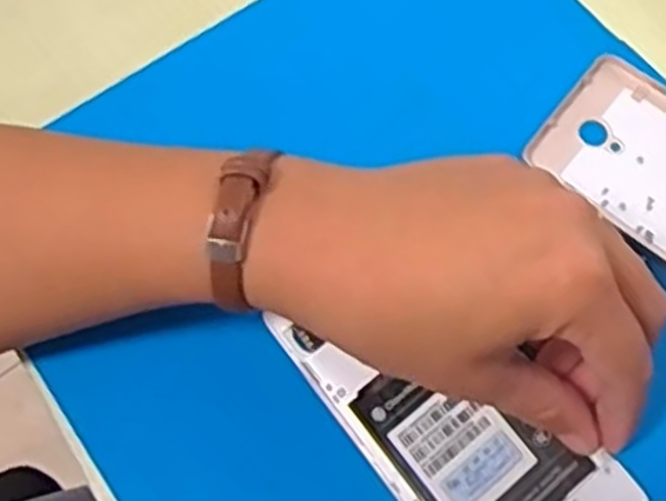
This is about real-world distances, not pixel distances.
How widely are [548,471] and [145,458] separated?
0.146 m

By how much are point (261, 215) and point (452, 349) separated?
0.235ft

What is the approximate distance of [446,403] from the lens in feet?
1.088

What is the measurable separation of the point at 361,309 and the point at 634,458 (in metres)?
0.127

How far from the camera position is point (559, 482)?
1.053 feet

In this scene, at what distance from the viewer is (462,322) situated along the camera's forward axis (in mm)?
266

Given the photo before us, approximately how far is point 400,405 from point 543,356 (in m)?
0.056

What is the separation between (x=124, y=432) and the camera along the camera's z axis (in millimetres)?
340

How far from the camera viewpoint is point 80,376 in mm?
342

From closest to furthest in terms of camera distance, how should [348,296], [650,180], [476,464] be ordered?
[348,296] < [476,464] < [650,180]

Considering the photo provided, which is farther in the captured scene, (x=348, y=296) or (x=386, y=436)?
(x=386, y=436)

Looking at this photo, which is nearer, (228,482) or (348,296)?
(348,296)

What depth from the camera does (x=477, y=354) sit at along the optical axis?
0.273 meters

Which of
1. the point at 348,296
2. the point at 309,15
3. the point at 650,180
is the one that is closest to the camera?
the point at 348,296

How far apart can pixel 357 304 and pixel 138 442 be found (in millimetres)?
119

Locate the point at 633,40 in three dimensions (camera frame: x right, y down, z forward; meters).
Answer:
(0.141, -0.098, 0.395)

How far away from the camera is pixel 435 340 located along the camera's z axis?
0.889ft

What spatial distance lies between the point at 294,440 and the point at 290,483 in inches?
0.58

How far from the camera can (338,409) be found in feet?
1.079

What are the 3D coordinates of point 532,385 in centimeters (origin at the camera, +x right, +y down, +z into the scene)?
(6.7, 4.4, 29.7)

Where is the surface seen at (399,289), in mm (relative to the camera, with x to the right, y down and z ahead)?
(20, 11, 264)

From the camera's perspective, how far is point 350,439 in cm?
32.9
